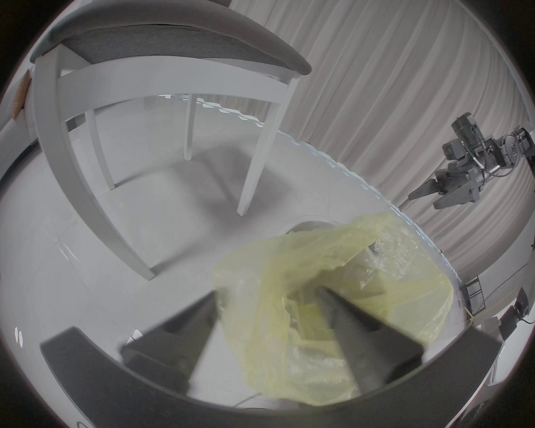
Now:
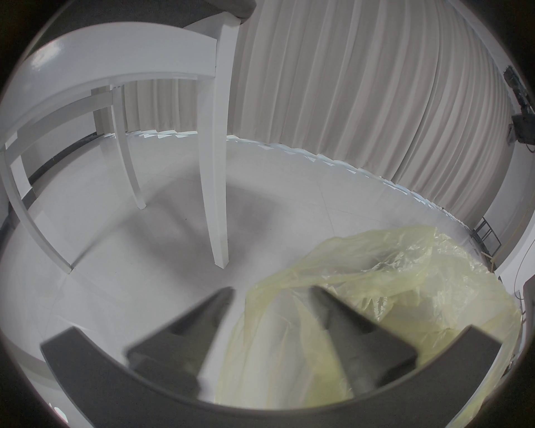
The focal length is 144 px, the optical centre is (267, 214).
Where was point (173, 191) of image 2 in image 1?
[214, 155]
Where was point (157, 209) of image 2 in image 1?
[200, 164]
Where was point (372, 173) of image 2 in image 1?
[382, 195]
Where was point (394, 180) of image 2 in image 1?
[401, 207]
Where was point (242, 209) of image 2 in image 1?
[264, 184]
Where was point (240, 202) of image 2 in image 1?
[264, 179]
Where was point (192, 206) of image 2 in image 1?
[227, 170]
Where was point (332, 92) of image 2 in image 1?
[367, 112]
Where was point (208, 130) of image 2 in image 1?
[269, 127]
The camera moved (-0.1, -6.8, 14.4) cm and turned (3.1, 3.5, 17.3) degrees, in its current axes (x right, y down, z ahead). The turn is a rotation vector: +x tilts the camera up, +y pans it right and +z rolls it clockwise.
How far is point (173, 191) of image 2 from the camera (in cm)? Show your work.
Match in image 1: (214, 155)
Lens distortion: too large to triangulate
Estimated depth ≈ 49.7 cm
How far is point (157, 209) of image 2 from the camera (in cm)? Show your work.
Match in image 1: (200, 164)
Lens distortion: too large to triangulate
Estimated depth ≈ 42.1 cm
